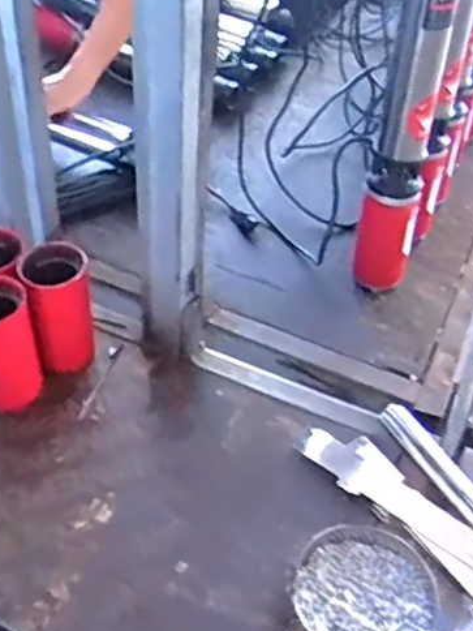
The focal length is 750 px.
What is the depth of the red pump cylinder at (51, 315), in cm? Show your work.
Opposite edges: (50, 241), (62, 374)
Real span ≈ 16.4 cm
Span in the image = √((62 - 50)² + (374 - 241)²) = 134 px
Depth = focal length × real span / span in the image = 750 × 16.4 / 134 = 91.8 cm
